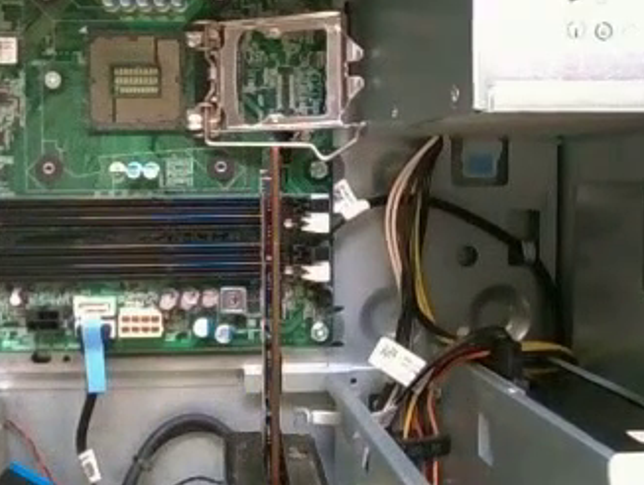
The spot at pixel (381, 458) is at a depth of 26 centimetres.
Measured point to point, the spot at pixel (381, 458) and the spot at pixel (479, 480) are 7 centimetres apart.
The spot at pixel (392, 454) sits 26 centimetres from the camera.
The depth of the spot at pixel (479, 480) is 31 centimetres.
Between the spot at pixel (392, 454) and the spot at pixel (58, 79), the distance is 20 centimetres.
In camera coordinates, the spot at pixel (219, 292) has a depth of 34 centimetres.
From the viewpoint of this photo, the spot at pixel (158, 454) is 36 centimetres away.
